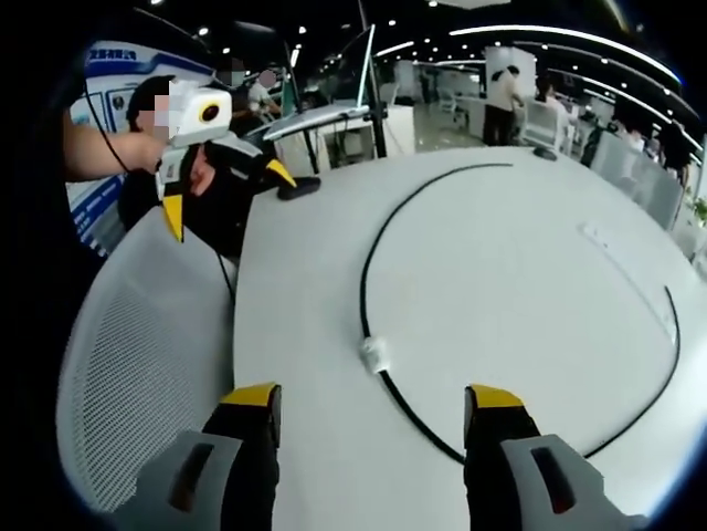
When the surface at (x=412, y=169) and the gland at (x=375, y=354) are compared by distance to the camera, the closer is the gland at (x=375, y=354).
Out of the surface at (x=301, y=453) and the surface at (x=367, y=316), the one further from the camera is the surface at (x=367, y=316).
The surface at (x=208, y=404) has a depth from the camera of 18 cm.
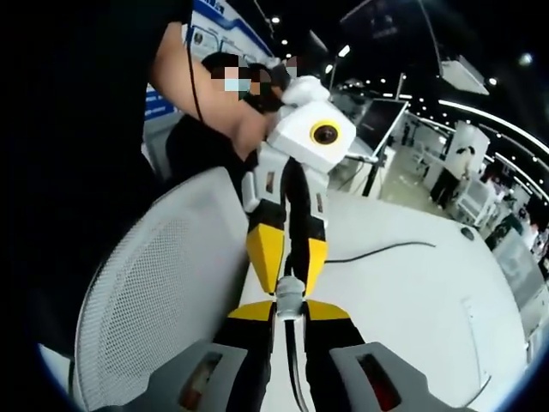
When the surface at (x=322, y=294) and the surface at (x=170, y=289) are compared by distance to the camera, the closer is the surface at (x=170, y=289).
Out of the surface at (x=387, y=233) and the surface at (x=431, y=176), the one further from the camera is the surface at (x=431, y=176).
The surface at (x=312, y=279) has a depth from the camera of 13 cm.
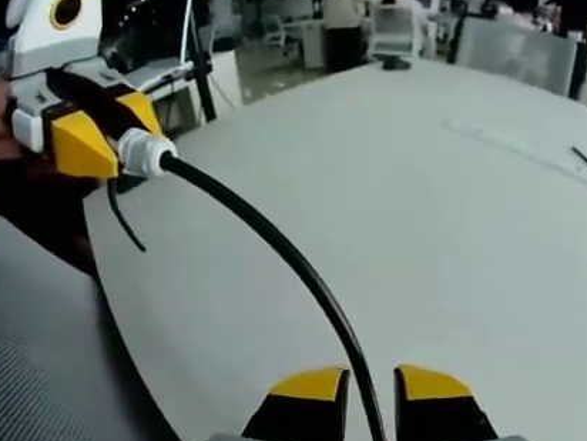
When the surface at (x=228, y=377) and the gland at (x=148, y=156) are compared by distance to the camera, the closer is the gland at (x=148, y=156).
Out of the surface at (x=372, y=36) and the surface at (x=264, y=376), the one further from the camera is the surface at (x=372, y=36).
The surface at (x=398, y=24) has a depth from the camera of 223 cm.
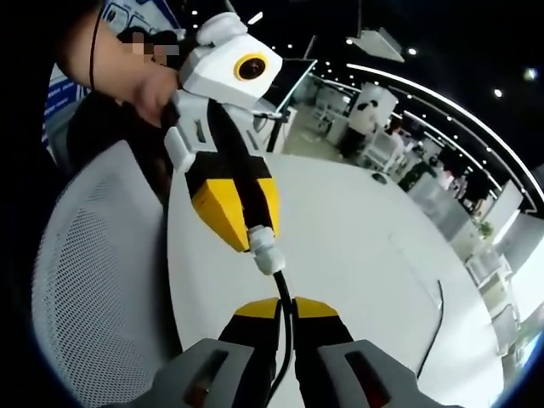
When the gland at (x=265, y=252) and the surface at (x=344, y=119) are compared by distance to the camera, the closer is the gland at (x=265, y=252).
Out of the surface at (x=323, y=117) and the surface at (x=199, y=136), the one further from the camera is the surface at (x=323, y=117).
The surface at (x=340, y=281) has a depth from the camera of 32 cm.
